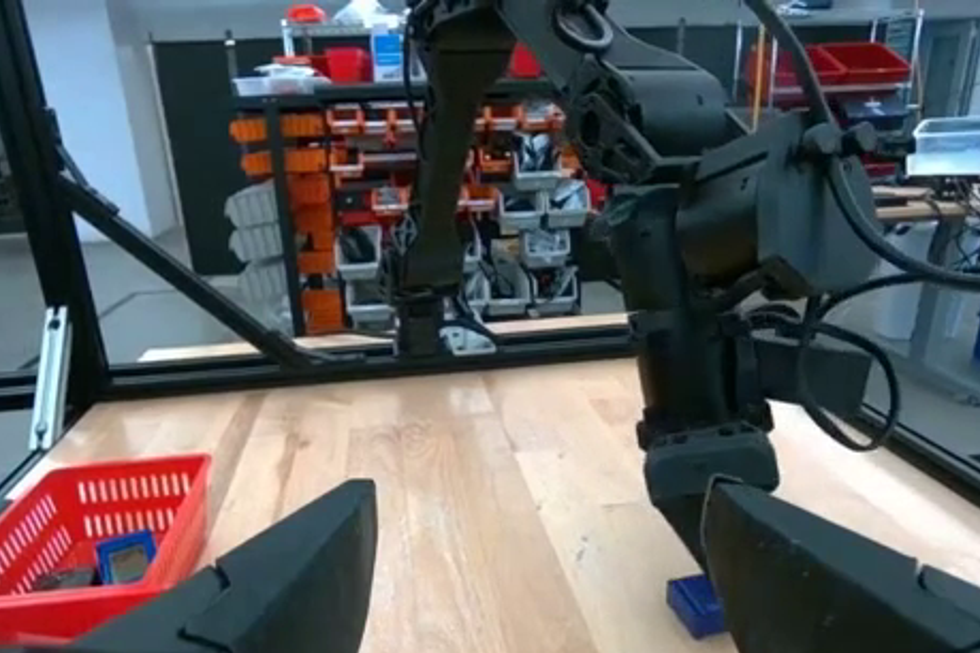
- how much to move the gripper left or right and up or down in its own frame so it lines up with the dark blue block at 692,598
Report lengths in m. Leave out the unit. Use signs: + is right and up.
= 0.112, -0.188
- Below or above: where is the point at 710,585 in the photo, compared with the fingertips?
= below
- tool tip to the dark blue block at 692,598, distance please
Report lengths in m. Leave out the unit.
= 0.311
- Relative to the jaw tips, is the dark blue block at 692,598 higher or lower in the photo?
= lower
